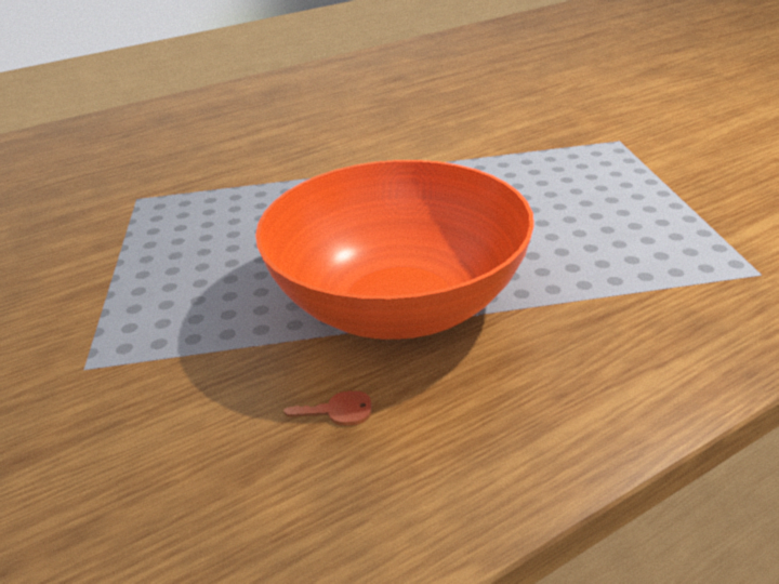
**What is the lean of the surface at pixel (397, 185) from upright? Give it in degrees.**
approx. 22°

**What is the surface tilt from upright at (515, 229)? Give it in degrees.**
approx. 22°

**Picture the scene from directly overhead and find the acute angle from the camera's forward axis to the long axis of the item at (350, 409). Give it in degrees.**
approx. 89°

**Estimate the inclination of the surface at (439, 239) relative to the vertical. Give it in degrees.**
approx. 47°

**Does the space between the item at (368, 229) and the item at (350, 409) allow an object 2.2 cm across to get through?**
yes

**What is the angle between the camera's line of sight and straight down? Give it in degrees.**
approx. 55°

